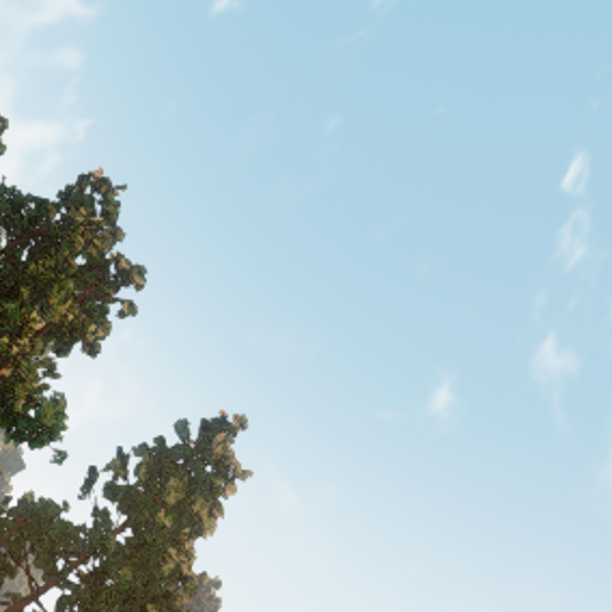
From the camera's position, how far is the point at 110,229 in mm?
50475

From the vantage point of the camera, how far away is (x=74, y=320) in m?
46.1

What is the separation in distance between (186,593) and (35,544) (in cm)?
1282

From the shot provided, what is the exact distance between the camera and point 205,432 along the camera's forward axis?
212 ft

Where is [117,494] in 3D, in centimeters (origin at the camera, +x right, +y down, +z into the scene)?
(-1584, 1482, 5703)

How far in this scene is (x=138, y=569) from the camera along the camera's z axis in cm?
5652

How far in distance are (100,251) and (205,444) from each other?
21801 mm

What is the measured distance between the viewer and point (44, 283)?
1645 inches

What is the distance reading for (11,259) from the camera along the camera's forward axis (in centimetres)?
4345

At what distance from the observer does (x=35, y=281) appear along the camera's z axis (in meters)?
41.3

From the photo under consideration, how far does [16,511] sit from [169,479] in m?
12.5

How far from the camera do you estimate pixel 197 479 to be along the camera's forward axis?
203ft

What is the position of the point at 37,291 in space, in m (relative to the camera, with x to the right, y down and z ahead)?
(-18.91, -0.96, 45.77)

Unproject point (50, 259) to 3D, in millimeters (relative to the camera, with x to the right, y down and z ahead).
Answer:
(-16872, -3002, 42756)

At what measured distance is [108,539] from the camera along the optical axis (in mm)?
52932
